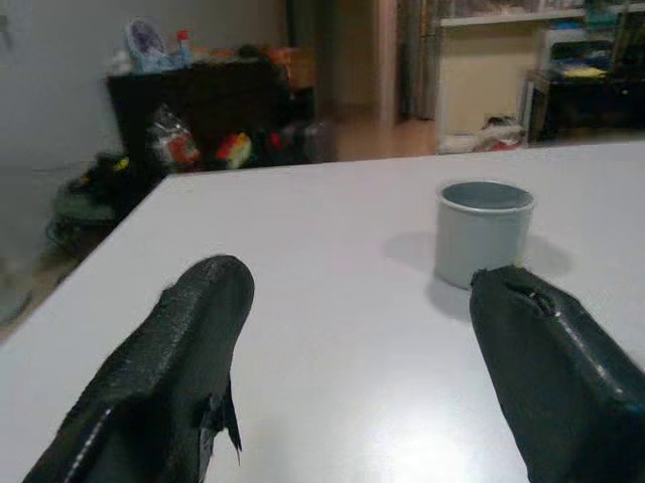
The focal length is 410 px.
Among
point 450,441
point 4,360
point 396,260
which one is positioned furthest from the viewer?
point 396,260

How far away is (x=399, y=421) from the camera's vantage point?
10.04 inches

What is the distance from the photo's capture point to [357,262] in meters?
0.435

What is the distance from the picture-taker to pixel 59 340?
34.4 centimetres

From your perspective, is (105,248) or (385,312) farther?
(105,248)

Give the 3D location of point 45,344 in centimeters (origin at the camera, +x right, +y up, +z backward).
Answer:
(-23.5, -8.5, -33.9)

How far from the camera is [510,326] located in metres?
0.082

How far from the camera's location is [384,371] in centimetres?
29.3

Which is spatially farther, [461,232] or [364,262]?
[364,262]

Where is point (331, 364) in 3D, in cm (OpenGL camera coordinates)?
(0.1, -9.0, -30.1)

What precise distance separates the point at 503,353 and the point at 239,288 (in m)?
0.059

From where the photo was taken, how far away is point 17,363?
1.049 feet

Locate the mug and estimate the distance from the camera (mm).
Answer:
(484, 231), 346 mm

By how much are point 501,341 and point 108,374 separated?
0.073m

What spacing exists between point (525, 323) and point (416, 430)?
19.8cm

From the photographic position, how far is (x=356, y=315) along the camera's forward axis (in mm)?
353

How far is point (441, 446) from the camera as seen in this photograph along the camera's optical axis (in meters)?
0.238

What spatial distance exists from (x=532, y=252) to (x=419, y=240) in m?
0.118
